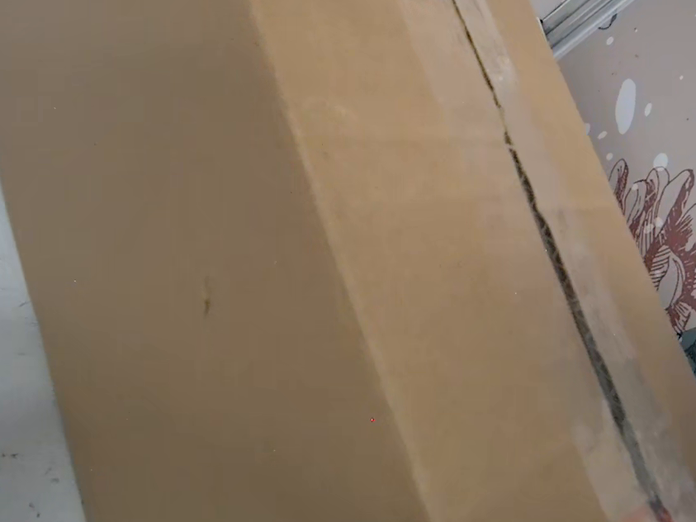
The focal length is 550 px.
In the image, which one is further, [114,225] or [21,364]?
[21,364]

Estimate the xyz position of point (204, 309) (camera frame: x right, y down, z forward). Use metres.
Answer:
(-0.031, 0.010, 0.124)

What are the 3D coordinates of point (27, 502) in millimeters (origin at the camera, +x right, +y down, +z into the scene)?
(-108, 77, 190)

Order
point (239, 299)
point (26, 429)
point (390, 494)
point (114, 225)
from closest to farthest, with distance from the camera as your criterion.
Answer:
point (390, 494) → point (239, 299) → point (114, 225) → point (26, 429)

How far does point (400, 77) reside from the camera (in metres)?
0.124

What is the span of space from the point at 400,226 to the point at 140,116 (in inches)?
2.78

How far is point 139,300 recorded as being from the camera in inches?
5.76

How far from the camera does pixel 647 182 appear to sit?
67.3 cm

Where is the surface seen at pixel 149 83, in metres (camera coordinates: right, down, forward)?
(-0.044, -0.037, 0.130)

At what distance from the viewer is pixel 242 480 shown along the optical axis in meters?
0.121

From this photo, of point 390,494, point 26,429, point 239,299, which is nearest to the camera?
point 390,494

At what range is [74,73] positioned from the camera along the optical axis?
0.525 feet

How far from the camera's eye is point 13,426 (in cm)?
19.7

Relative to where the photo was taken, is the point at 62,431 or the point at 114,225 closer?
the point at 114,225

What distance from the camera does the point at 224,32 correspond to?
0.108 m

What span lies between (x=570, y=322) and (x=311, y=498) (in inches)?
2.85

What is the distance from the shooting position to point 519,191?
139 mm

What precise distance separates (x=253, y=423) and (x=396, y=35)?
0.086m

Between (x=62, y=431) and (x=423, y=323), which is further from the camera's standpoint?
(x=62, y=431)

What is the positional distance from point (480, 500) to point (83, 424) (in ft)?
0.485

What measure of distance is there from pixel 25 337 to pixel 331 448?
16.1 cm

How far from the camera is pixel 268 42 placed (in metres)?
0.101

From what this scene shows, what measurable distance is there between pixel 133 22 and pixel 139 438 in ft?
0.331
